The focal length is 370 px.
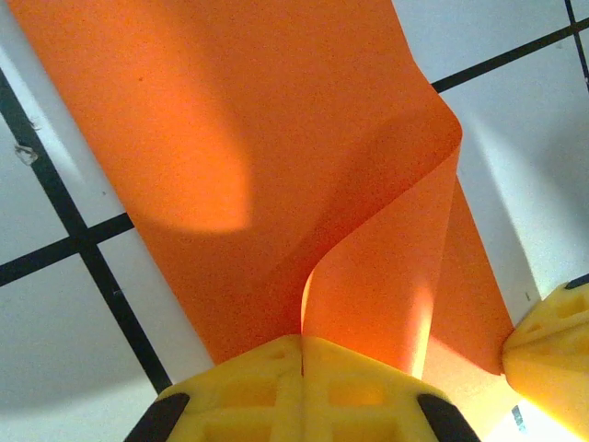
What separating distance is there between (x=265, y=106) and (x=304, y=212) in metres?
0.030

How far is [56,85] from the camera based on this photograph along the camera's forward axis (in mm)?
78

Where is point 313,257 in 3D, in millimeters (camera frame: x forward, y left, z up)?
(102, -6, -10)

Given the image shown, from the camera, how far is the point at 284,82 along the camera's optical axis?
0.325 feet

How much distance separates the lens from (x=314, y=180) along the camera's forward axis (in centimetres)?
10.2

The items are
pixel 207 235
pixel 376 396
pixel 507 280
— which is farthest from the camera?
pixel 507 280

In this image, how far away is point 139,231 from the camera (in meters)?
0.084

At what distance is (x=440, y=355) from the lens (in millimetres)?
121

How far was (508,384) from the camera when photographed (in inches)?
5.24

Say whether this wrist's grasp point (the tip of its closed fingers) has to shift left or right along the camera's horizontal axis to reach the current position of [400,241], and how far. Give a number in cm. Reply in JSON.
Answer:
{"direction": "right", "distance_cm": 3.1}

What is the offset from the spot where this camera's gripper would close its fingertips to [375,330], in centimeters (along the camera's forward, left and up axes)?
(1.2, -2.2, 0.3)

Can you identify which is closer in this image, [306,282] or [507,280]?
[306,282]

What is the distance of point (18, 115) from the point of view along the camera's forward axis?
0.075 metres

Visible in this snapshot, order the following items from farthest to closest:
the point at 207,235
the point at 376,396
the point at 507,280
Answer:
the point at 507,280
the point at 207,235
the point at 376,396

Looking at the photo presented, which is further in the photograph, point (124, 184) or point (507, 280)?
point (507, 280)

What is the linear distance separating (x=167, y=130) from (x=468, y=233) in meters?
0.104

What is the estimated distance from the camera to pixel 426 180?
11.8 centimetres

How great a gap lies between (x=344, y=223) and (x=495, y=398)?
9.1 cm

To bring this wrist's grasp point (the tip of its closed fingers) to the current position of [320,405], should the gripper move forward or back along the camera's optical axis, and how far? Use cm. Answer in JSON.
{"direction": "back", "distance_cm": 3.3}

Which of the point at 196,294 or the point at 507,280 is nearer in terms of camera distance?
the point at 196,294

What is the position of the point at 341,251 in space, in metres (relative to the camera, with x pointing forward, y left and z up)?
(0.103, -0.014, -0.008)

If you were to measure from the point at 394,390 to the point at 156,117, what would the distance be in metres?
0.078

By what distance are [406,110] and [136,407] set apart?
0.367 feet

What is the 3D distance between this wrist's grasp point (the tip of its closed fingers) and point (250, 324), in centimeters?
1.5

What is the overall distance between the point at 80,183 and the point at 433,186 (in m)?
0.101

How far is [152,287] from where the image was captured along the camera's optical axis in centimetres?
8.6

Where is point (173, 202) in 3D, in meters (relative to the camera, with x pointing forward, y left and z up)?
(0.087, 0.029, 0.005)
